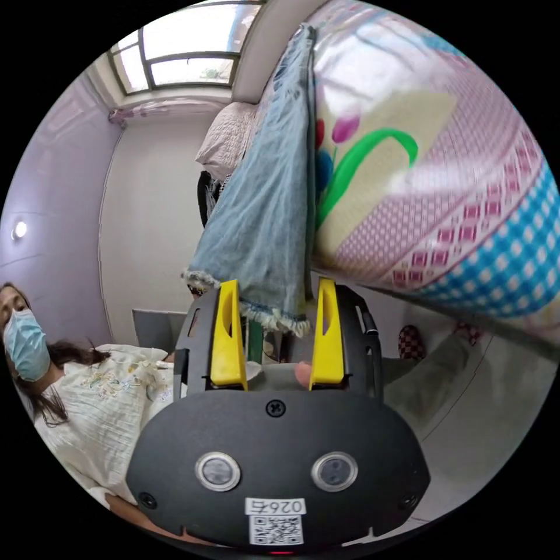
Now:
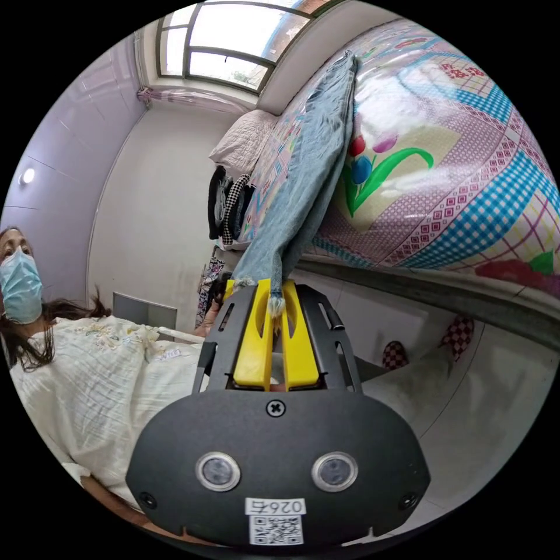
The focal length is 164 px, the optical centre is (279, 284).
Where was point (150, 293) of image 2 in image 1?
[168, 304]
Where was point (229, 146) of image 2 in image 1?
[213, 145]
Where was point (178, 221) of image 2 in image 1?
[180, 230]
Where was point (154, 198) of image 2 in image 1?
[152, 213]
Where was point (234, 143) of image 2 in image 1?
[217, 141]
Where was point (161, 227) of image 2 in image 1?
[165, 239]
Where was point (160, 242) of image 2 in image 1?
[167, 254]
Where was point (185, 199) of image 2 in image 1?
[182, 207]
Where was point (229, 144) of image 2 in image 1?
[212, 144]
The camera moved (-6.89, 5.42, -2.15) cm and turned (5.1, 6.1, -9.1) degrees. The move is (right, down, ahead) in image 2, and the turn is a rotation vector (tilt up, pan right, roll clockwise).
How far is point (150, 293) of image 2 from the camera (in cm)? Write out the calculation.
Match in image 1: (168, 304)
Lens distortion: too large to triangulate
Estimated depth ≈ 188.7 cm
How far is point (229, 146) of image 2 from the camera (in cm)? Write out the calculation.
Match in image 1: (213, 145)
Lens distortion: too large to triangulate
Estimated depth ≈ 137.8 cm
